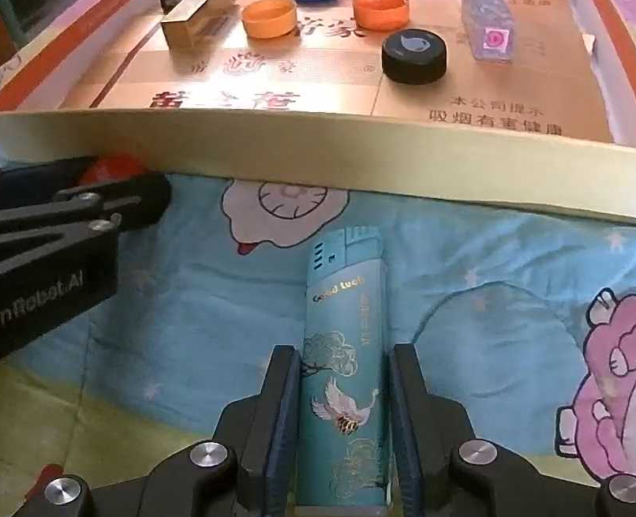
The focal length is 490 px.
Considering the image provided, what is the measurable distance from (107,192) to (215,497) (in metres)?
0.113

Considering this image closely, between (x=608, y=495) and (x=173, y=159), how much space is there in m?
0.176

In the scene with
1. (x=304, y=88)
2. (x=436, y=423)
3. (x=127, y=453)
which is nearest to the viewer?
(x=436, y=423)

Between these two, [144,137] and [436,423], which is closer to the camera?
[436,423]

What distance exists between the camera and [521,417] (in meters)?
0.115

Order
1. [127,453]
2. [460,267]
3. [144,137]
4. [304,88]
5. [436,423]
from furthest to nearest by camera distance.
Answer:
1. [304,88]
2. [144,137]
3. [460,267]
4. [127,453]
5. [436,423]

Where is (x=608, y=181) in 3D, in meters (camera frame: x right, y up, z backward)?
(0.092, 0.024, -0.134)

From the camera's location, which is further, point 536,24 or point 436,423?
point 536,24

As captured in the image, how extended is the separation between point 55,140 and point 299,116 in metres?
0.120

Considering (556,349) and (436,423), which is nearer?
(436,423)

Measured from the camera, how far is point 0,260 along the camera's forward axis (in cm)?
9.2

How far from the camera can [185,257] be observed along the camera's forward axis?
163 mm

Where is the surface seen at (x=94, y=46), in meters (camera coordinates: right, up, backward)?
(-0.142, 0.130, -0.261)

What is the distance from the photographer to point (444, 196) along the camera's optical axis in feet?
0.528

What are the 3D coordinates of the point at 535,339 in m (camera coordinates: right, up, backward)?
(0.061, -0.024, -0.127)

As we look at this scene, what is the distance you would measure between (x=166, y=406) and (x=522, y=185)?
0.129 meters

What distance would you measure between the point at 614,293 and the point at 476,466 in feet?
0.299

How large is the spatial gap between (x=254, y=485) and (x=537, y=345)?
0.295 ft

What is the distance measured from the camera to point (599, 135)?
0.173 metres

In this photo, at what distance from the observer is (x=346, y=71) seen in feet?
0.701

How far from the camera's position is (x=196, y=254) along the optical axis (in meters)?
0.163

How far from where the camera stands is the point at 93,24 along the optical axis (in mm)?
258

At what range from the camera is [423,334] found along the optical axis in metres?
0.134
